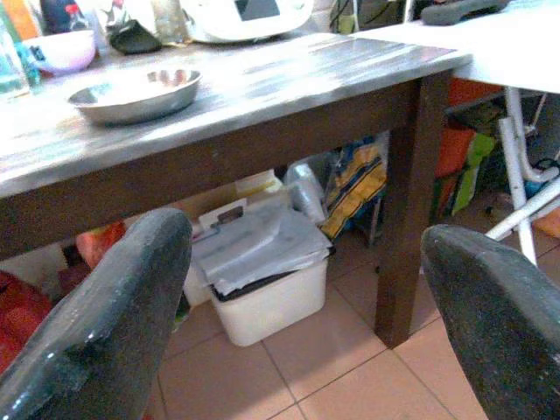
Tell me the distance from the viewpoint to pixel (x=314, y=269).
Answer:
around 887 mm
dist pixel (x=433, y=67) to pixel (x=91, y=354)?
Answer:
around 528 mm
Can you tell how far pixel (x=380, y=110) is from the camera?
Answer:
around 504 mm
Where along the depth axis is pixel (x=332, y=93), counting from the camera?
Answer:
around 419 mm
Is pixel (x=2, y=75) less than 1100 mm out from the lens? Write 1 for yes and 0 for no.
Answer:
1
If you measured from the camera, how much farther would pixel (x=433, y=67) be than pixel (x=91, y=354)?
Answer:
around 423 mm
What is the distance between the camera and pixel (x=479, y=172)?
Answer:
around 1206 mm
